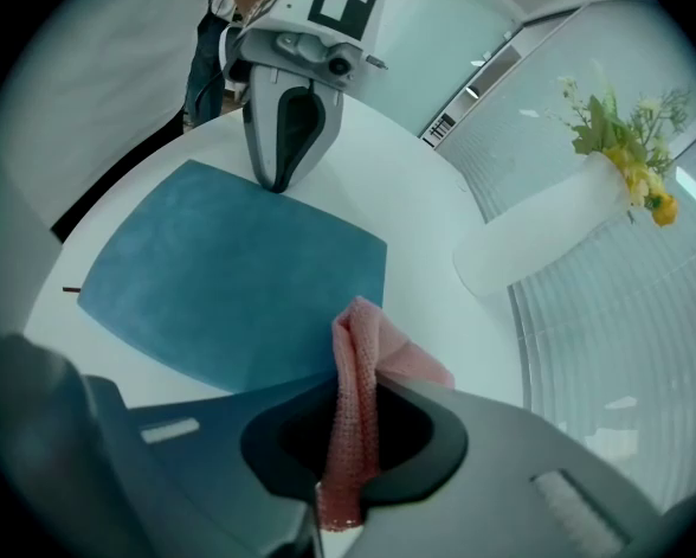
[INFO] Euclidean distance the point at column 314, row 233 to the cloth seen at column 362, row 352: 3.9 in
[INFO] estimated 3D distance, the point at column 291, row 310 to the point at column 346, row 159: 9.2 in
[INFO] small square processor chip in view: no
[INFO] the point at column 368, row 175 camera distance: 9.4 in
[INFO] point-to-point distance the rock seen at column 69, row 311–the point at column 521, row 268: no rock in view
